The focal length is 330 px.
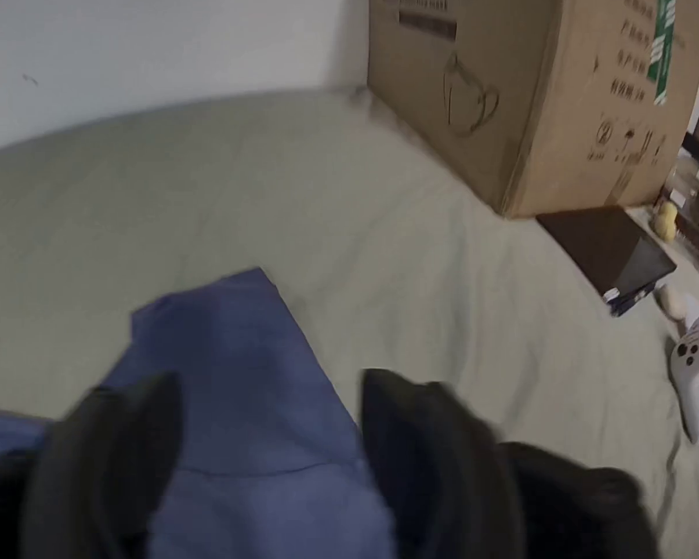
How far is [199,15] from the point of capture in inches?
21.13

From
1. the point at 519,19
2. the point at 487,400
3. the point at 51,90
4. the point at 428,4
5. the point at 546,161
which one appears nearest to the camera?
the point at 487,400

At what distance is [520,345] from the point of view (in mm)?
286

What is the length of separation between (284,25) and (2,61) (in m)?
0.79

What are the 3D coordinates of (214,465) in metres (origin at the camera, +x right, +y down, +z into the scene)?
(-0.082, 0.129, 0.190)

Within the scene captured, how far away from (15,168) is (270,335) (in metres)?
0.72

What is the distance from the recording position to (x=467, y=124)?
451mm

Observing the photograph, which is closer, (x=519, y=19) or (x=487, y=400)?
(x=487, y=400)

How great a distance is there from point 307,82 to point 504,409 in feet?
2.72

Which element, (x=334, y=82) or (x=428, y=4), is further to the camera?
(x=334, y=82)

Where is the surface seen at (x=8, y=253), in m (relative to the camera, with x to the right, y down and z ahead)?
(-0.446, -0.018, 0.273)

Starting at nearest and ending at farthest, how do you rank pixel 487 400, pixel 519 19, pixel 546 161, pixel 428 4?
pixel 487 400 → pixel 519 19 → pixel 546 161 → pixel 428 4

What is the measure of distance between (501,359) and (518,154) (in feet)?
0.82

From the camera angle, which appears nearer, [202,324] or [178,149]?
[202,324]

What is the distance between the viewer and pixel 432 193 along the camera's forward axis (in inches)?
17.26

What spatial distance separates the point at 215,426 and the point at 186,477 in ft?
0.14

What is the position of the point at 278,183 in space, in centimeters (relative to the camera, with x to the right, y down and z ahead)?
(-9.4, -12.9, 42.2)

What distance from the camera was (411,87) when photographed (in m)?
0.58

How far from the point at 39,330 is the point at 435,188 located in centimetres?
51.5

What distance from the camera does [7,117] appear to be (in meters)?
0.48

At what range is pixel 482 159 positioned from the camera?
438 mm

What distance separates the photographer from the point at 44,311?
236 millimetres

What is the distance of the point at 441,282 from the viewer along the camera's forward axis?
32.8cm
